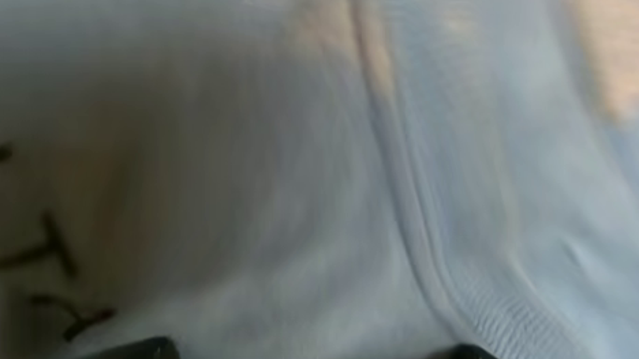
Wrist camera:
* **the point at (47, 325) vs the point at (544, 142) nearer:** The point at (47, 325)
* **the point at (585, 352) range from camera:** 4.7 inches
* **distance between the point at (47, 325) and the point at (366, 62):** 3.8 inches
